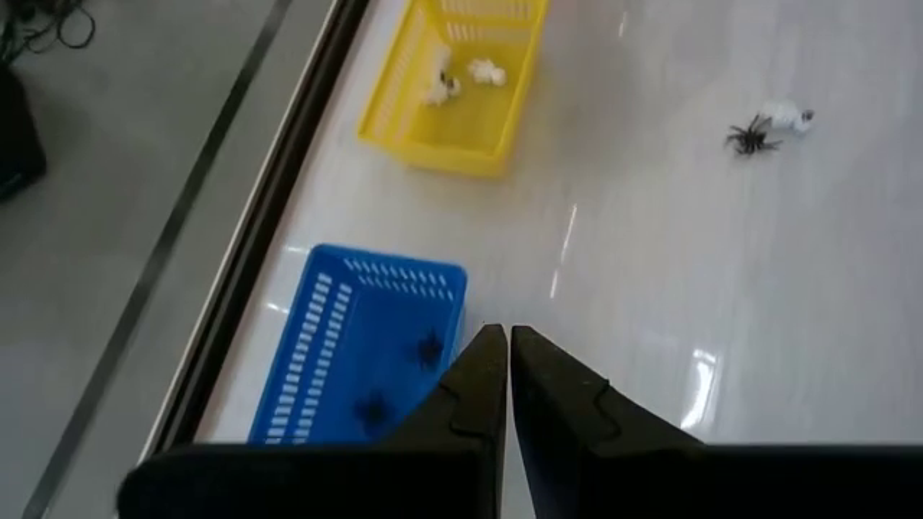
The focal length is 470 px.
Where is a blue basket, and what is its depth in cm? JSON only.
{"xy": [372, 326], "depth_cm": 35.1}
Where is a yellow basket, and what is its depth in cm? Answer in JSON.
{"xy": [453, 23], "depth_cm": 39.9}
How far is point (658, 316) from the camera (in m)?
0.307
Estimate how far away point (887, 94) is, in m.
0.315
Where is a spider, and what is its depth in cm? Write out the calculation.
Position in the image: (427, 355)
Edges: (423, 368), (435, 332)
Apparent size = sqrt((435 - 423)^2 + (368 - 332)^2) = 38 px
Real size: about 2.6 cm
Depth = focal length * real size / apparent size = 470 * 2.6 / 38 = 32.2 cm
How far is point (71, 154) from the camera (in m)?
1.827
